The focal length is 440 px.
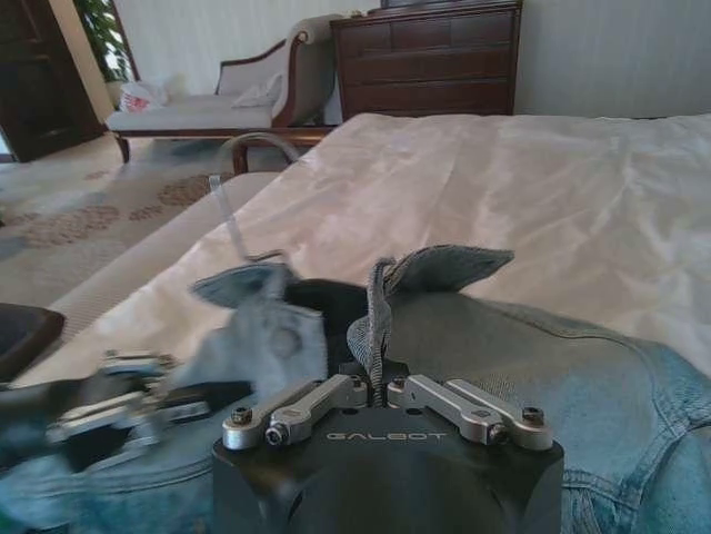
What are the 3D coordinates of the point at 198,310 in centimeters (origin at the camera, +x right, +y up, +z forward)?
(-22.7, -6.1, 64.6)

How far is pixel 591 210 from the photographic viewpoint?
808 mm

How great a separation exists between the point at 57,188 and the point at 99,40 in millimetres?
2342

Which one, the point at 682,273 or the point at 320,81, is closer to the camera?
the point at 682,273

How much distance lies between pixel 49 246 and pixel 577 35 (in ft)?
11.035

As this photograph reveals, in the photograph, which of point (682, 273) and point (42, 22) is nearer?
point (682, 273)

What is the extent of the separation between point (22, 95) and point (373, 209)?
4235 mm

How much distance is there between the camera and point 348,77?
283.7cm

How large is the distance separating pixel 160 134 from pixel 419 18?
1992mm

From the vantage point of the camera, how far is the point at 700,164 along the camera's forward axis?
3.124ft

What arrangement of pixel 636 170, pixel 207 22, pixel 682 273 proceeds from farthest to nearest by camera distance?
1. pixel 207 22
2. pixel 636 170
3. pixel 682 273

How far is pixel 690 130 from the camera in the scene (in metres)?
1.125

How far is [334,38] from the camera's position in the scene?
273.0 cm

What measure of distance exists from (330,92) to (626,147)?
8.330 ft

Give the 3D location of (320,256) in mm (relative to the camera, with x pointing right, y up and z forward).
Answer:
(-50, 24, 742)

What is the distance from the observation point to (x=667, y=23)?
8.307 ft

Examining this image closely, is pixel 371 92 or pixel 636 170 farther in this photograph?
pixel 371 92

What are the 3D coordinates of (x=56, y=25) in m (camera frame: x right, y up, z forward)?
(-2.555, 2.132, 3.727)

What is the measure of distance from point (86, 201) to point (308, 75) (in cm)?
168.1

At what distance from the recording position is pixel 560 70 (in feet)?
9.258

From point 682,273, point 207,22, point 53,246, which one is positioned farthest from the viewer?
point 207,22

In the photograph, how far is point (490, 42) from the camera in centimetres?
249.8

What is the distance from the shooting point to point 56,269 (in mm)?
2099
